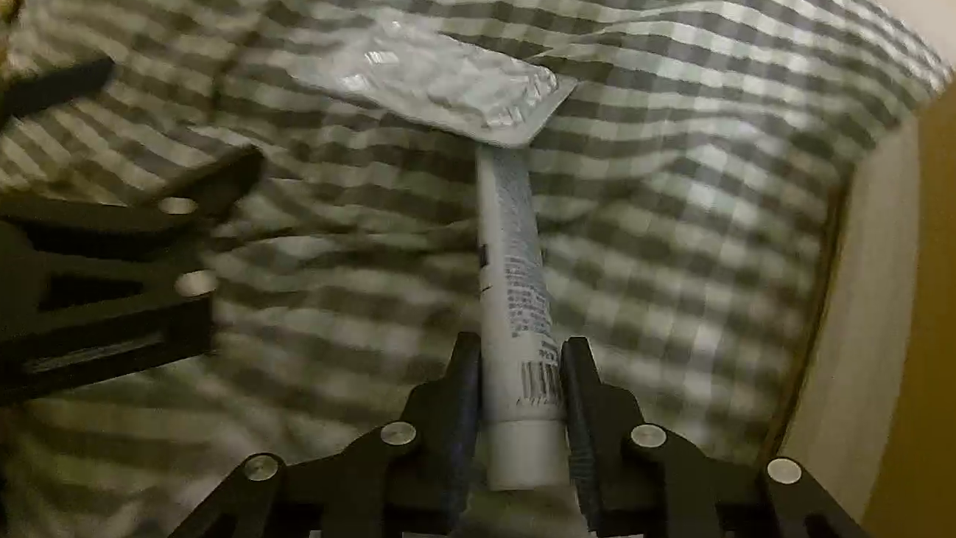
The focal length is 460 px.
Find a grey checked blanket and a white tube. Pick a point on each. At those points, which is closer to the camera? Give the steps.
Grey checked blanket: at (670, 46), depth ≈ 17.7 cm
White tube: at (519, 297), depth ≈ 11.1 cm
Compare the depths: 11.1 < 17.7
Answer: white tube
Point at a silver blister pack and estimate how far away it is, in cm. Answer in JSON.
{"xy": [442, 91], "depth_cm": 14.8}
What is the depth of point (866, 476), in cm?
7.5
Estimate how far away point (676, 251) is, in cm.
15.6
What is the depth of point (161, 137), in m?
0.149
